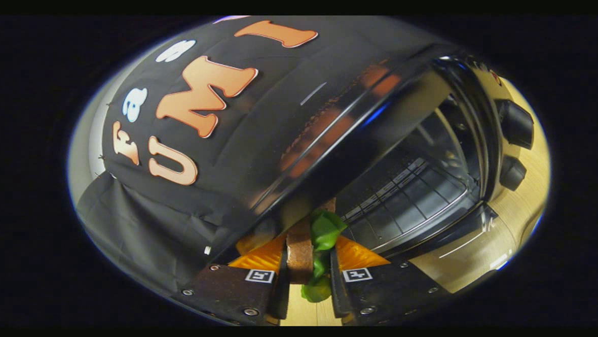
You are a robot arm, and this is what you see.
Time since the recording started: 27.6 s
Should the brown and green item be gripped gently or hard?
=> Gently
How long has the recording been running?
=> The recording has been running for 27.6 s.
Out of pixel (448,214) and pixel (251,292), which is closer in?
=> pixel (251,292)
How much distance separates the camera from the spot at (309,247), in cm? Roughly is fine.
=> 10
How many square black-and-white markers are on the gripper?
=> Two
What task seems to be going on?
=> The gripper seems to be moving a brown and green item at an open oven.
